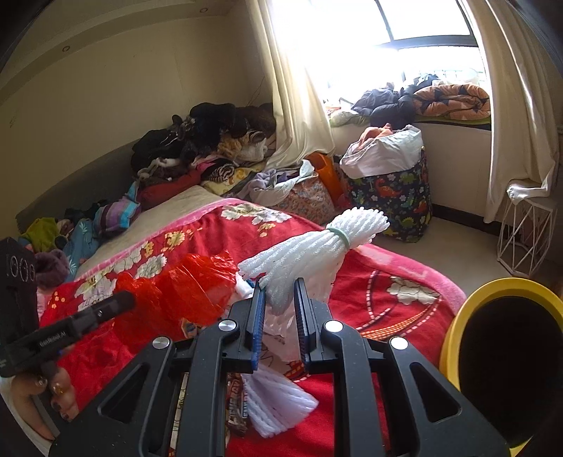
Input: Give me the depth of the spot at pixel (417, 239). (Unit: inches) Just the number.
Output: 42.3
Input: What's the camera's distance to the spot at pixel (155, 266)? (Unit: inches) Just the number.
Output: 19.0
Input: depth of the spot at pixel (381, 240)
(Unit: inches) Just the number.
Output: 46.7
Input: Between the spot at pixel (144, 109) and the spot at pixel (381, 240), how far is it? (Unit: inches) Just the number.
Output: 100.4
